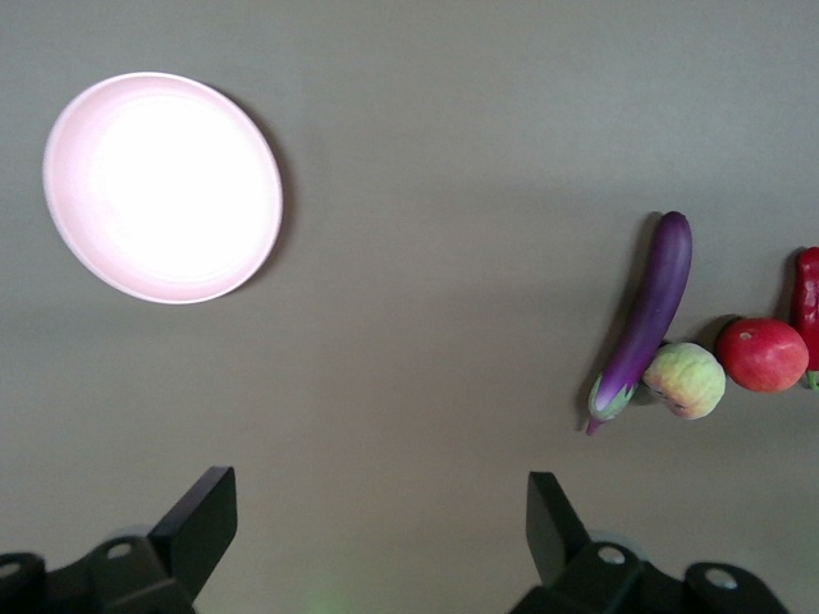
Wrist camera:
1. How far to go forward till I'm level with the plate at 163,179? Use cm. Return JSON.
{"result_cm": 29.2}
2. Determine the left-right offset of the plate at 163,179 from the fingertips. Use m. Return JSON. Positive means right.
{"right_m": -0.215}
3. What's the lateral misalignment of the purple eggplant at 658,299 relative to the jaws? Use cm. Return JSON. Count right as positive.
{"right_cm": 25.2}
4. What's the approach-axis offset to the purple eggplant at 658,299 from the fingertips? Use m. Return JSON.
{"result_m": 0.331}
